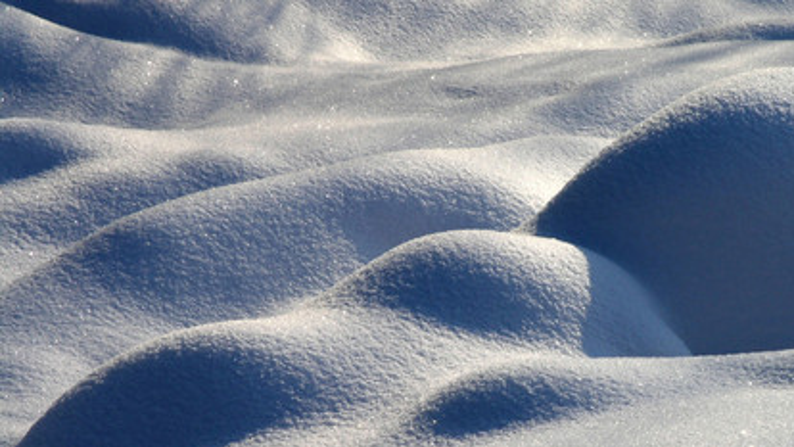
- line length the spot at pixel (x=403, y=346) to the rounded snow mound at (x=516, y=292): 0.32 m.
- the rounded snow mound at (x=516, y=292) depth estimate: 4.62 m.
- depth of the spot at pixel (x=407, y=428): 4.15 m.
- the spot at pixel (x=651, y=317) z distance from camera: 4.77 m.
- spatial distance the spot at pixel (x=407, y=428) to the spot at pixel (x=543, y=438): 0.31 m.
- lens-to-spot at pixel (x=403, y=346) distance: 4.45 m.
